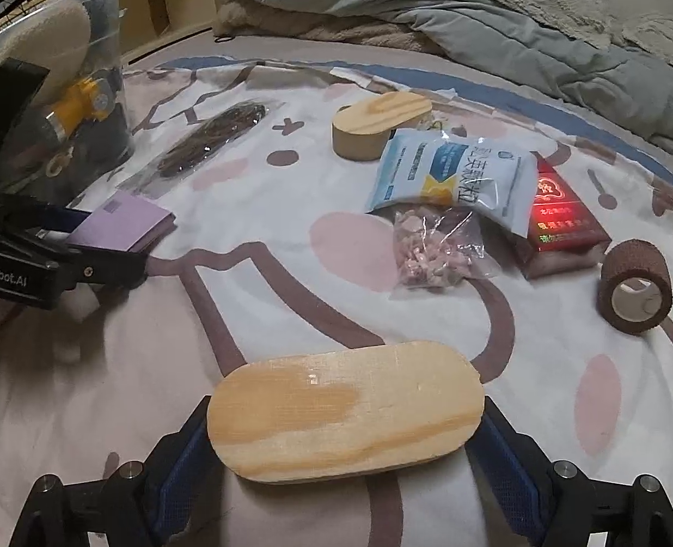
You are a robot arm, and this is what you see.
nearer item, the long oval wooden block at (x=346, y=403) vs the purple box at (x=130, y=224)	The long oval wooden block
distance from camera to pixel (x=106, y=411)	11.4 cm
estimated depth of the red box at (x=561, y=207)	15.4 cm
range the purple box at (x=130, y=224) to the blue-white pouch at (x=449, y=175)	19.4 cm
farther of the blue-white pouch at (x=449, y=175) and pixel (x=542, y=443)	The blue-white pouch at (x=449, y=175)
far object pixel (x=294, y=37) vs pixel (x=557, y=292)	Pixel (x=294, y=37)
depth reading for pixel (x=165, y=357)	13.2 cm
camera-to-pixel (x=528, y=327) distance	13.2 cm
